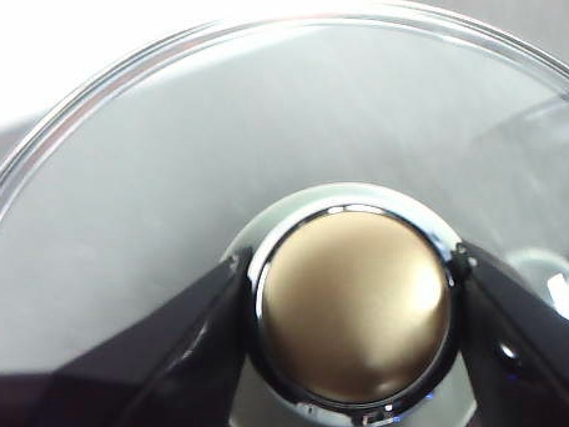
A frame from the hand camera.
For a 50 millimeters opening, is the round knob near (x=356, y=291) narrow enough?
Yep.
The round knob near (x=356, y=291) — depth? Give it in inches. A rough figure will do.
That's 4 inches.
